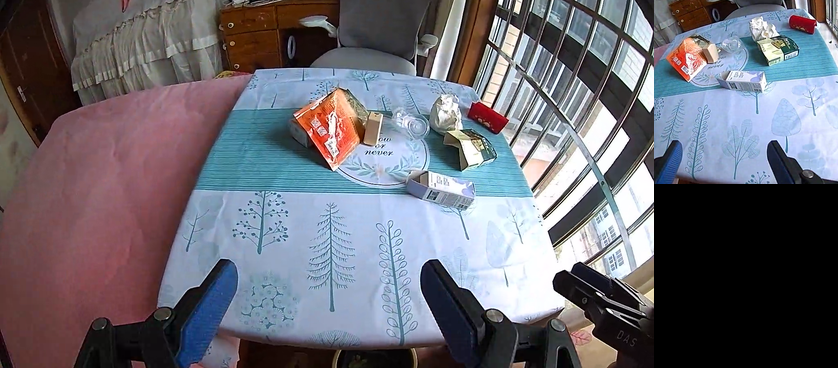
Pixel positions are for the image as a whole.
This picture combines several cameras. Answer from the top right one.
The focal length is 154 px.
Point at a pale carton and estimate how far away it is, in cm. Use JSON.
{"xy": [744, 80], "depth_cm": 33.4}
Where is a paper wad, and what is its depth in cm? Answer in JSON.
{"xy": [761, 29], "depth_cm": 40.4}
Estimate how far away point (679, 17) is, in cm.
143.9
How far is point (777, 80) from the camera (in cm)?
34.3
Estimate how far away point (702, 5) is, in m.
1.296
